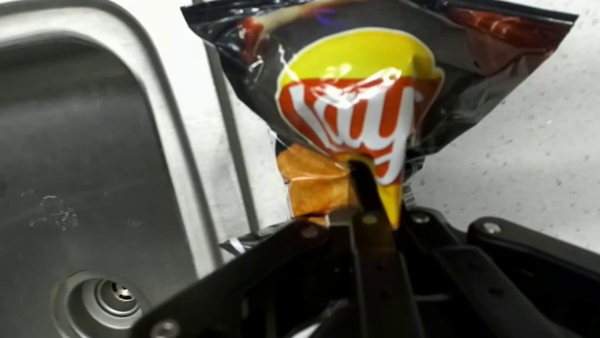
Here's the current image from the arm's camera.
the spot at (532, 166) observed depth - 26.1 centimetres
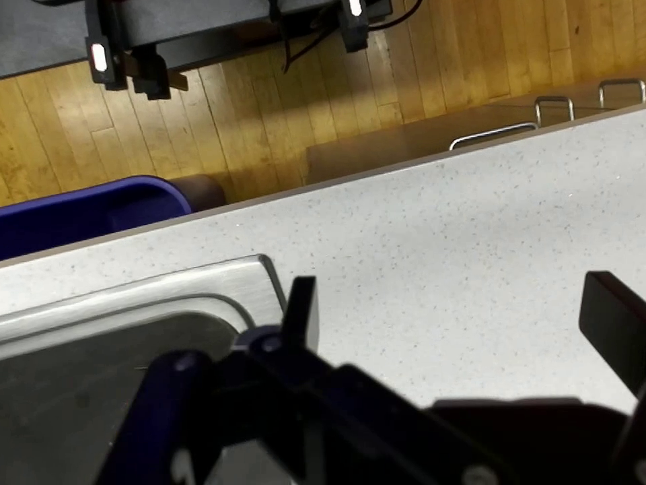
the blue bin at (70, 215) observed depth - 94.8 centimetres
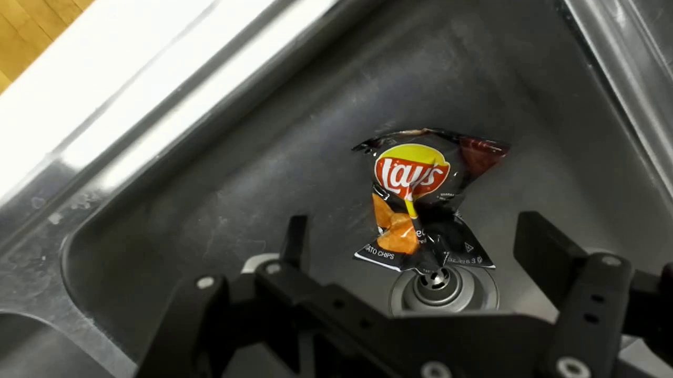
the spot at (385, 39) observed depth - 32.3 centimetres
